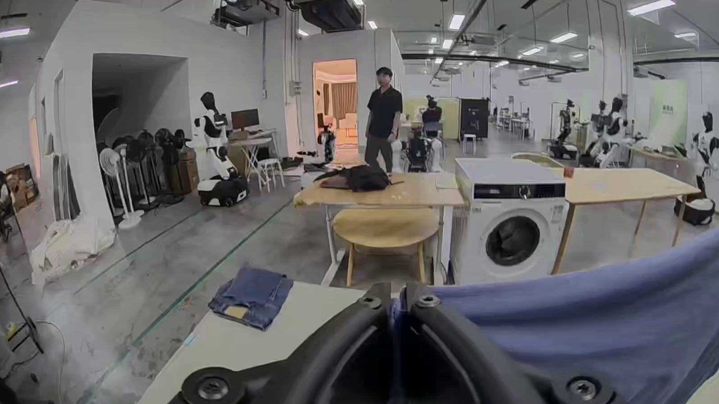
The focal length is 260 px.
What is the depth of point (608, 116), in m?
3.218
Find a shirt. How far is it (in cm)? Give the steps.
Pixel: (385, 105)
Edges: (385, 92), (385, 137)
Span in pixels = 137 − 92 = 45 px
Actual span ≈ 58.2 cm
Depth = focal length × actual span / span in pixels = 260 × 58.2 / 45 = 336.3 cm
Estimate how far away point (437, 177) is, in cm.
180.2
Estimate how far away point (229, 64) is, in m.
4.348
